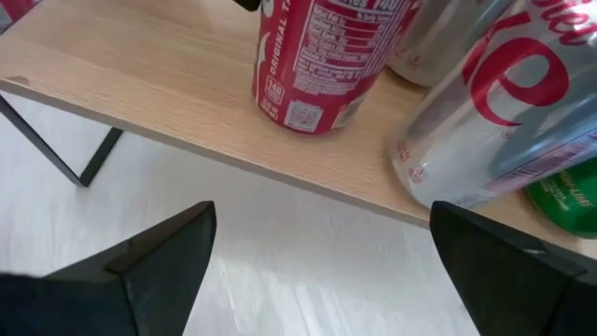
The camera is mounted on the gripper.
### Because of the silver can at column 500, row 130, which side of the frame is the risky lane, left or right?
right

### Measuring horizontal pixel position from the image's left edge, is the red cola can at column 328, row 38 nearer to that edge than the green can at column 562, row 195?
yes

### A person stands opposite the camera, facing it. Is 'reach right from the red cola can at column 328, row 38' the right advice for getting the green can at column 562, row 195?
no

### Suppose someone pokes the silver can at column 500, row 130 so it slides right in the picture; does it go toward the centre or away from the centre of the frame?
away from the centre

